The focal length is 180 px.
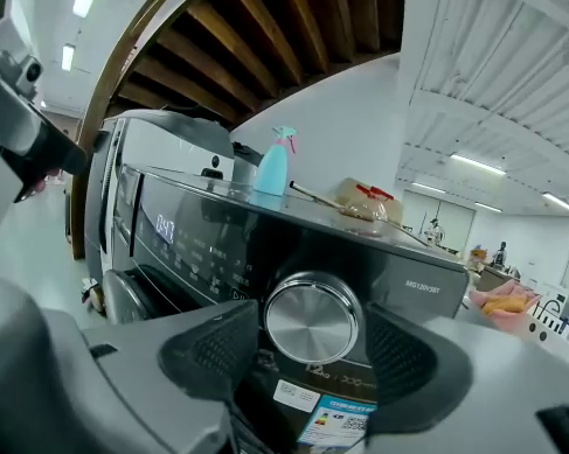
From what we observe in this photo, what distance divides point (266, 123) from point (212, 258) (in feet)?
6.293

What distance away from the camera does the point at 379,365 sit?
0.070m

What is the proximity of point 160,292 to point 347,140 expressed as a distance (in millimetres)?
1720

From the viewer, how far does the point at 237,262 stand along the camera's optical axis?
0.470ft

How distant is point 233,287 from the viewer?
14.6 centimetres

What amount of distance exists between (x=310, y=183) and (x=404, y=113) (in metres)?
1.557

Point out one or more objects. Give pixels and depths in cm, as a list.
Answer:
- dial [311, 316]: 11.1 cm
- washing machine [434, 264]: 9.1 cm

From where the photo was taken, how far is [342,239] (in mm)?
120

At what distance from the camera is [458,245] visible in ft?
12.957

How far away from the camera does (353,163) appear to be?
1.497 metres

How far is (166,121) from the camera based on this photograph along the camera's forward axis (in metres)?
0.544

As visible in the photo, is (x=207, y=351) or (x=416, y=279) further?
(x=416, y=279)

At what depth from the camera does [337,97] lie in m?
1.394

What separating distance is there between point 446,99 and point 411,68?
2.996 ft

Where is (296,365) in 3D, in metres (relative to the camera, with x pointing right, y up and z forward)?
(0.005, -0.104, 0.113)

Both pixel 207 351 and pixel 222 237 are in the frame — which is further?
pixel 222 237

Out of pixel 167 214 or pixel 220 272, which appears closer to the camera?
pixel 220 272

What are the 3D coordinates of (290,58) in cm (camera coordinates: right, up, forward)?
(-0.9, 145.8, 116.0)
